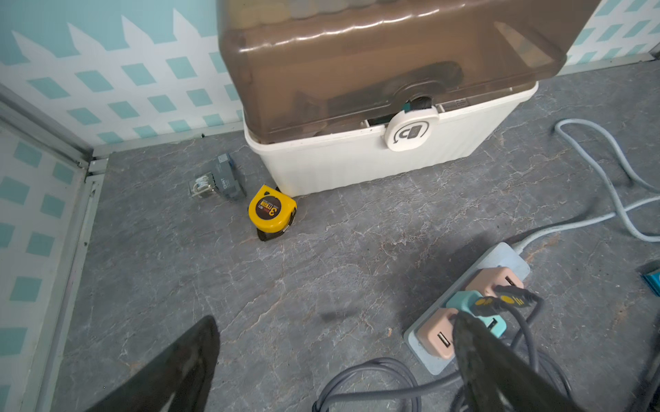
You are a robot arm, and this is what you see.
To tow the grey relay @ column 217, row 179 closer to the centre of the photo, which side of it should the rope be tied to, right or left?
A. left
B. right
B. right
Which side of the gripper, left or right, faces toward the grey relay @ column 217, row 179 in the camera image?
A. left
B. right
A. left
